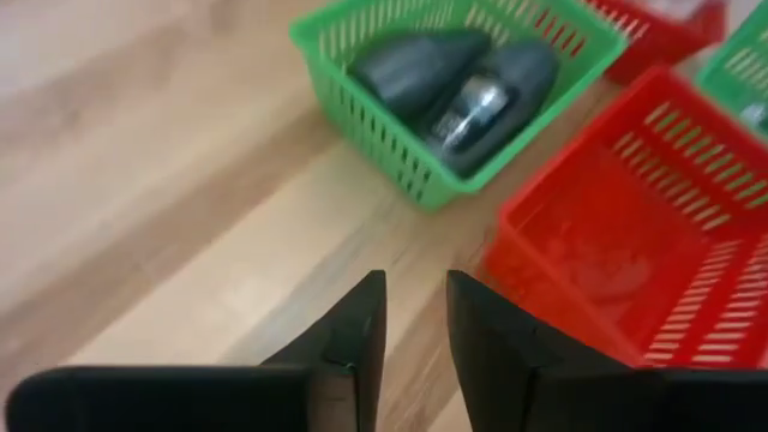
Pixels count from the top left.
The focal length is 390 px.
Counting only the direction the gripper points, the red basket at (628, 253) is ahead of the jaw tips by 110 millimeters.
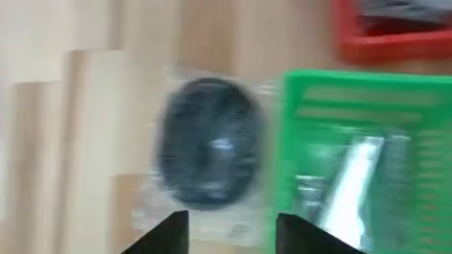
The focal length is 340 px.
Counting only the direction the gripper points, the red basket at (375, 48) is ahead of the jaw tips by 121 millimeters.
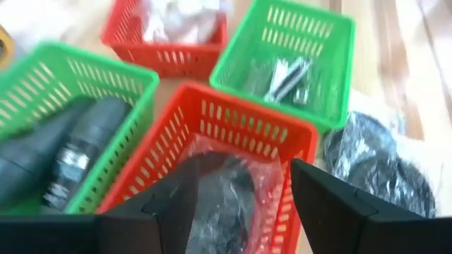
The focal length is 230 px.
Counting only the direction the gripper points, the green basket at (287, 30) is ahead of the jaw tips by 204 millimeters.
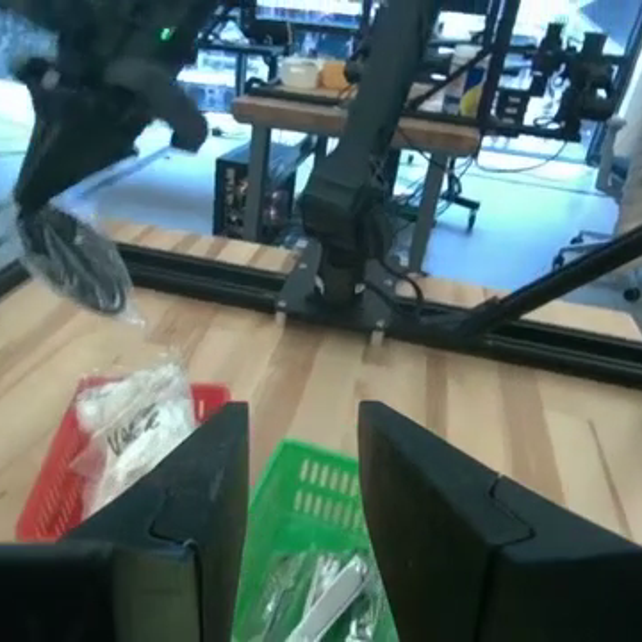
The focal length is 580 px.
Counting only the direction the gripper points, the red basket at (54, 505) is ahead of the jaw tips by 198 millimeters.
